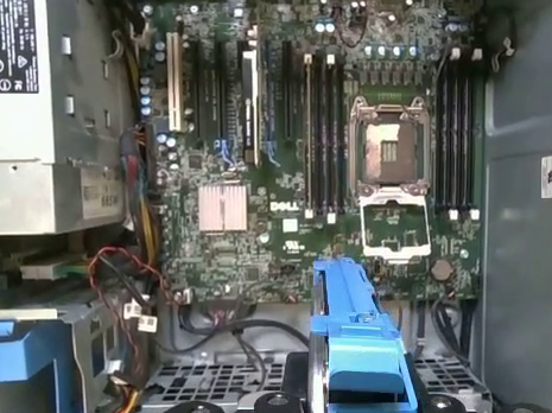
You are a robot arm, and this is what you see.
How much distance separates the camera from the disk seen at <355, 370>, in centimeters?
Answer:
10.5
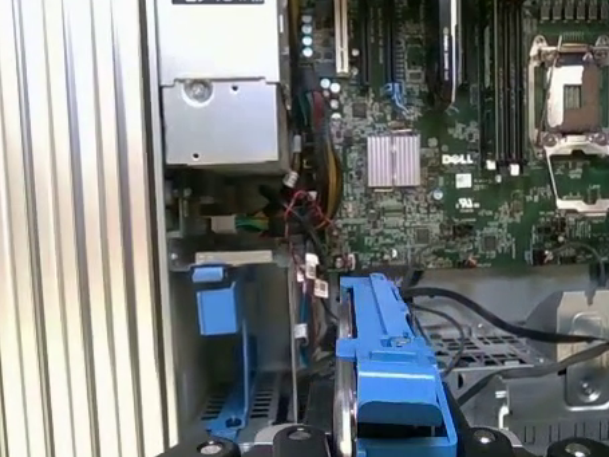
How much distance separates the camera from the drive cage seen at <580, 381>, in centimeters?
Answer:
36.2
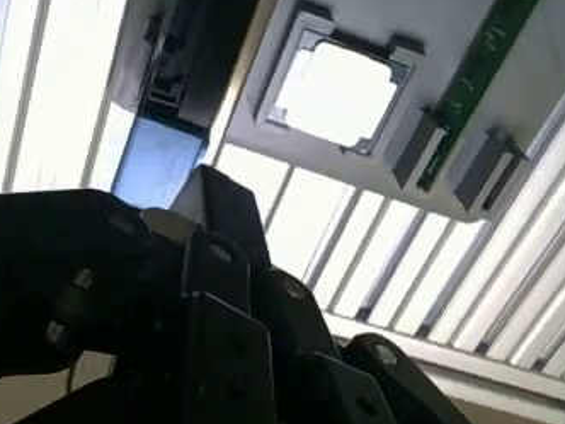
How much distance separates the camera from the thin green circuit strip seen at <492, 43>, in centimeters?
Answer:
31.0
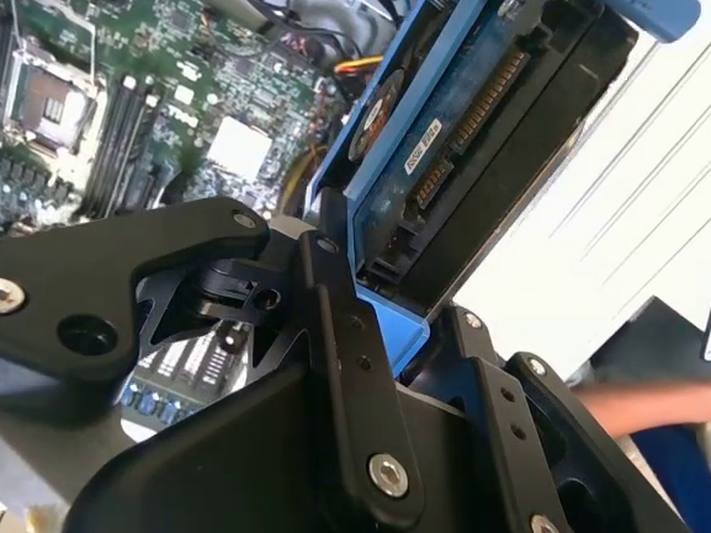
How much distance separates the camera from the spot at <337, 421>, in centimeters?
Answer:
6.9
